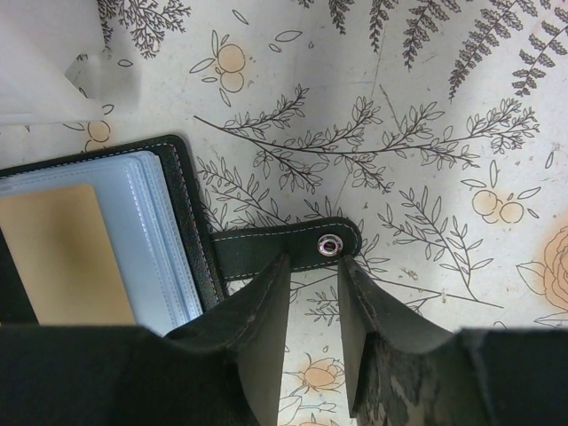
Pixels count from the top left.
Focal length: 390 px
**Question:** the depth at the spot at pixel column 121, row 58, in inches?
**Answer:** approximately 5.8in

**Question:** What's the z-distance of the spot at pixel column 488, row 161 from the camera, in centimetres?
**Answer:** approximately 13.0cm

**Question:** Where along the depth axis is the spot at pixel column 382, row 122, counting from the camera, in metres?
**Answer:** approximately 0.134m

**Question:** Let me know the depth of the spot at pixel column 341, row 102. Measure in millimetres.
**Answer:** approximately 135mm

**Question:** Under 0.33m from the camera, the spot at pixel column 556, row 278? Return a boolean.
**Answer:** true

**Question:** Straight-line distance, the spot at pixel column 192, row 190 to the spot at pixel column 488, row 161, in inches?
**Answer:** approximately 4.3in

